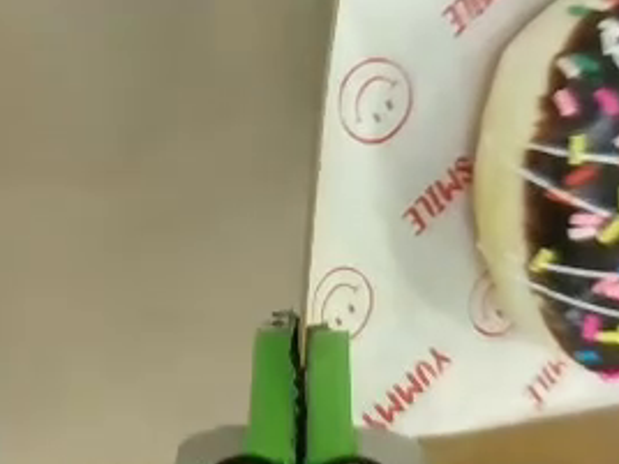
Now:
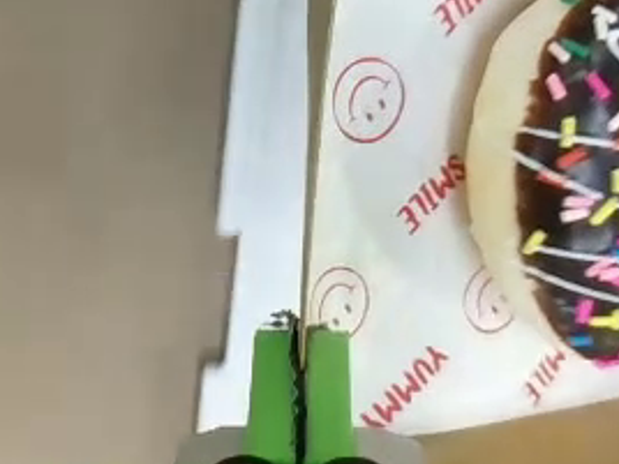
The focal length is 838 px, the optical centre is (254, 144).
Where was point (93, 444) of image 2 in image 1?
[288, 194]
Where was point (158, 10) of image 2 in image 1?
out of view
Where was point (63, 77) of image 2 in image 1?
out of view
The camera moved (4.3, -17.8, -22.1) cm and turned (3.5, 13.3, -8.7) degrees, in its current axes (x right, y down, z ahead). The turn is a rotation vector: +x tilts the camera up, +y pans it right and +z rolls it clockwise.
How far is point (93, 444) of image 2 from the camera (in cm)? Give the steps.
Same point in image 1: (288, 194)
Lens distortion: too large to triangulate
Estimated depth ≈ 57.2 cm
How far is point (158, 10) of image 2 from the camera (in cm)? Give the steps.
Same point in image 1: out of view, so can't triangulate
Estimated depth ≈ 49.4 cm
